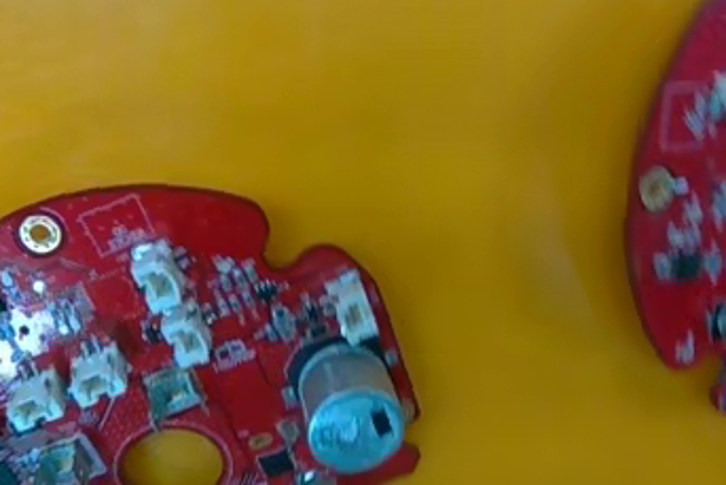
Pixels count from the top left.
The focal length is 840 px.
Could you tell me the width of the silver cylindrical component @ column 348, row 407?
Answer: 15 millimeters.
Actual length of the silver cylindrical component @ column 348, row 407, please.
1: 10 millimeters
2: 4 millimeters
3: 21 millimeters
Answer: 3
